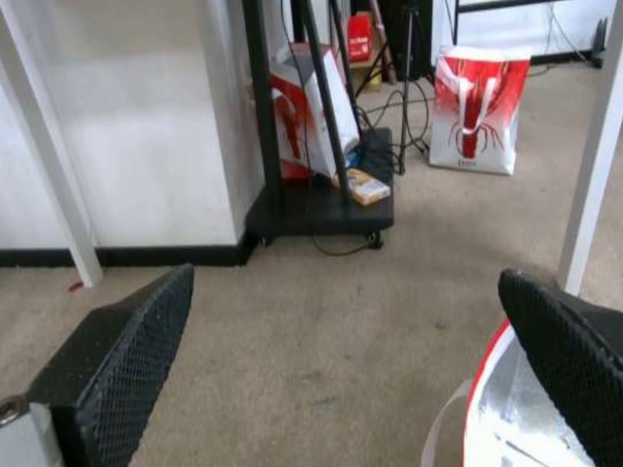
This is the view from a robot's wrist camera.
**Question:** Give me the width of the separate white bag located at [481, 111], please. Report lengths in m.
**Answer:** 0.26 metres

